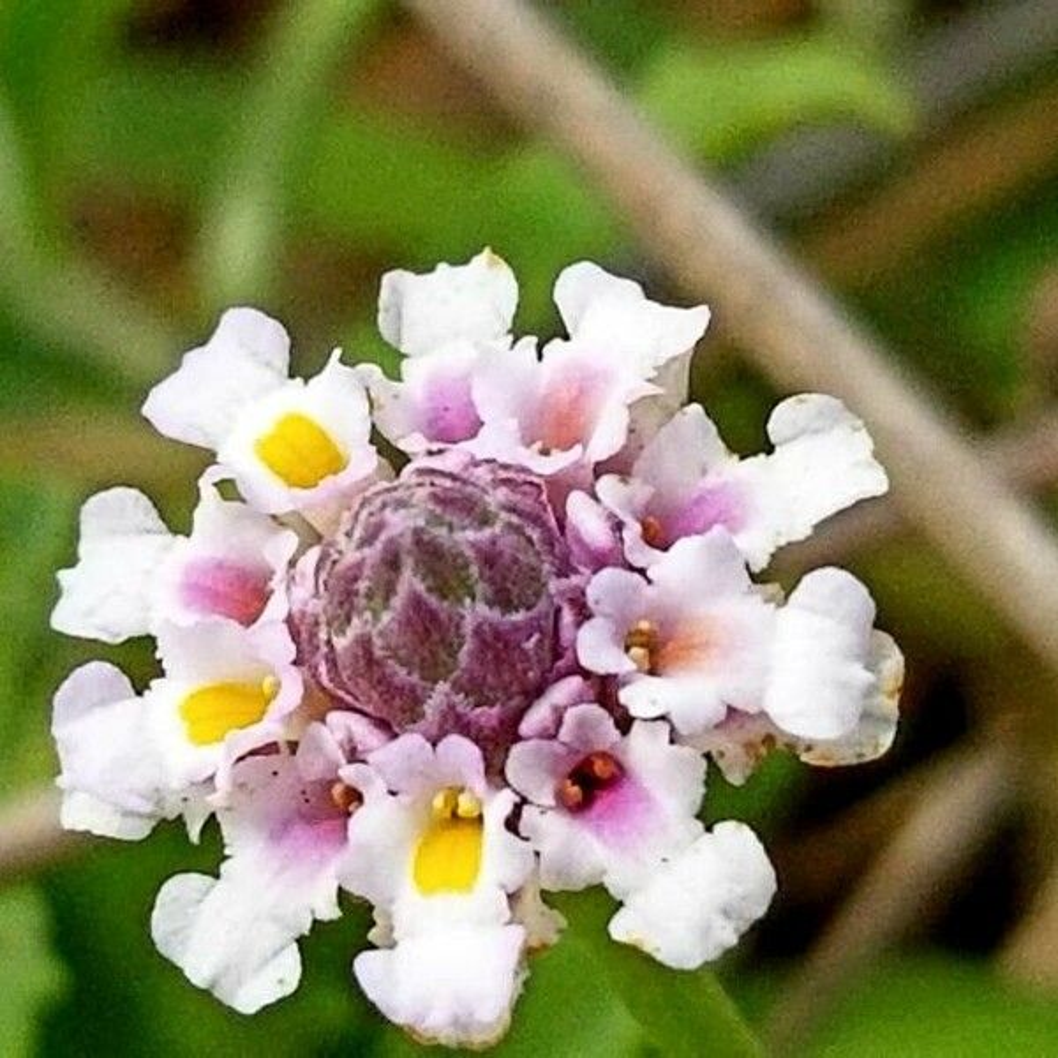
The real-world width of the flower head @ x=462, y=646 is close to 0.6 in.
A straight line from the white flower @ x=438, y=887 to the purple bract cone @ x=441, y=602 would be 0.2 in long.
